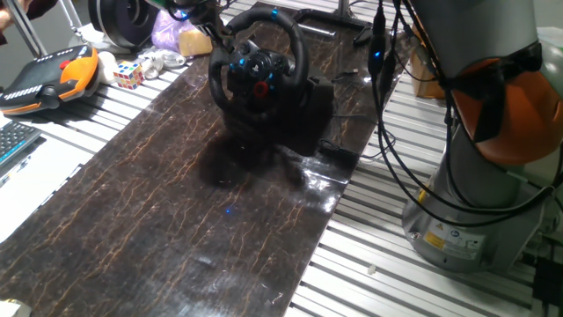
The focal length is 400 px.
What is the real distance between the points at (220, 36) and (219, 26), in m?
0.045
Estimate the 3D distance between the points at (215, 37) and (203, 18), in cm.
7.2
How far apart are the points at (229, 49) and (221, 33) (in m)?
0.051
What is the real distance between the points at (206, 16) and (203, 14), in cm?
0.7
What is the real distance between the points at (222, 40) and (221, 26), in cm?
5.5
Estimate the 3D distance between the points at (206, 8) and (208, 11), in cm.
0.9
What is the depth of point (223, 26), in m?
0.826
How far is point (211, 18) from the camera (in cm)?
80.4
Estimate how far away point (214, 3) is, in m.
0.794
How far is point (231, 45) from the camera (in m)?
0.909
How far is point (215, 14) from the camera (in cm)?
80.7
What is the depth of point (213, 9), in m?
0.796
